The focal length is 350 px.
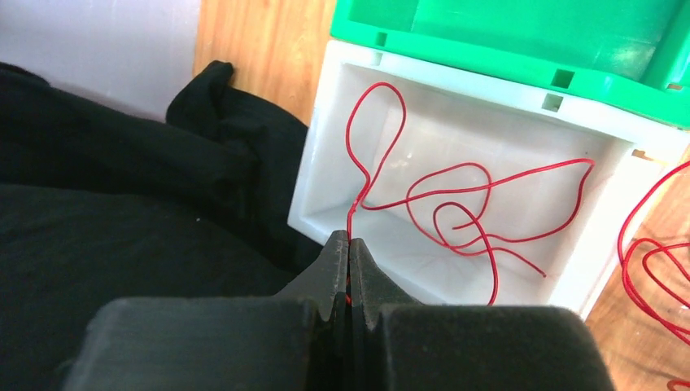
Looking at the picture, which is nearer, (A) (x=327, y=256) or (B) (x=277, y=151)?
(A) (x=327, y=256)

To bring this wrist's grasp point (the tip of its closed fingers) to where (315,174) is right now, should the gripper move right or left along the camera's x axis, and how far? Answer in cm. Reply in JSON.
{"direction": "left", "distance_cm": 2.2}

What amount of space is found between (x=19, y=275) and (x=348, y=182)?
18.4 centimetres

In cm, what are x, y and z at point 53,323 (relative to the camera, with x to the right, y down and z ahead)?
(-12.0, 5.0, 14.0)

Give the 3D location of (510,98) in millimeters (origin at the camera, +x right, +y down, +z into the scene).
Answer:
(70, -44, 154)

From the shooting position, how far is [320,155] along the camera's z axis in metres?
0.22

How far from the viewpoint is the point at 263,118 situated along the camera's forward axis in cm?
33.1

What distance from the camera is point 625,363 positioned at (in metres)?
0.21

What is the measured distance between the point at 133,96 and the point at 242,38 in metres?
0.13

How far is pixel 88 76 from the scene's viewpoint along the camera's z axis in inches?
12.56

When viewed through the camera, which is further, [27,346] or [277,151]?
[277,151]

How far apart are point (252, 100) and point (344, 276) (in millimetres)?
289

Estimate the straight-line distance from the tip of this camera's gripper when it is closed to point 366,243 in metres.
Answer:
0.07

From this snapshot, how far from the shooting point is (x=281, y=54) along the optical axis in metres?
0.32

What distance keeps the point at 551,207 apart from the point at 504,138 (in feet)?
0.17

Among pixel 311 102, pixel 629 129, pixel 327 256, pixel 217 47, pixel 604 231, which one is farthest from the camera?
pixel 217 47

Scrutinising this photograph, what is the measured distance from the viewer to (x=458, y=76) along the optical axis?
0.17 metres

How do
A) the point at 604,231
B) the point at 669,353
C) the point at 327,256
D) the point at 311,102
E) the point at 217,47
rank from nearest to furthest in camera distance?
1. the point at 327,256
2. the point at 604,231
3. the point at 669,353
4. the point at 311,102
5. the point at 217,47

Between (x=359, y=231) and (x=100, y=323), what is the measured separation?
0.20 meters

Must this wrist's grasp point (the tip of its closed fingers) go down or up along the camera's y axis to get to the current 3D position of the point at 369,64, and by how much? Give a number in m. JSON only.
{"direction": "up", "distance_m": 0.091}

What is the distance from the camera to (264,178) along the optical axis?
0.33m

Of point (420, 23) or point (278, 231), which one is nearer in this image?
point (420, 23)

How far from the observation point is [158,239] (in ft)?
0.70

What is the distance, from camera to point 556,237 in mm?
220

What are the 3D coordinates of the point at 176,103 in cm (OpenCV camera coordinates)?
(-16.6, -9.0, 33.1)

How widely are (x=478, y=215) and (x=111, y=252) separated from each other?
0.23 m

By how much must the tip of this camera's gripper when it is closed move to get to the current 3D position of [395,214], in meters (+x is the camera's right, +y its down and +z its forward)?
(0.036, -0.006, 0.128)
